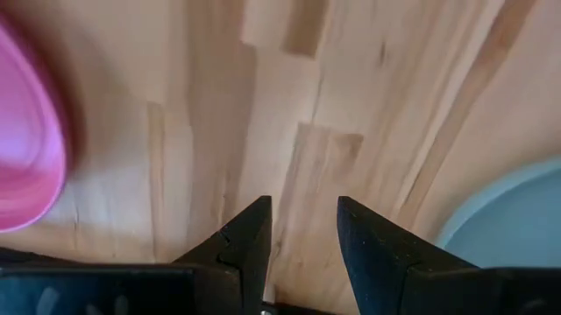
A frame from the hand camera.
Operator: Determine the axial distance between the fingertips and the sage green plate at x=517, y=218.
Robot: 8.4 cm
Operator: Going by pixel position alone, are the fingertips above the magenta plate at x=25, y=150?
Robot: no
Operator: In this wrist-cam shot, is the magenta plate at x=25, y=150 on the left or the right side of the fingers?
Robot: left
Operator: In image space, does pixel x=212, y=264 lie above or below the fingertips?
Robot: below
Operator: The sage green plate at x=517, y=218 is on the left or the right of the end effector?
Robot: right
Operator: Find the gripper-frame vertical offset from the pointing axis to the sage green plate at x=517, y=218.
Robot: 5.6 cm down
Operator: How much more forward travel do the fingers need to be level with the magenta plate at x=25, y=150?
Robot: 9.6 cm
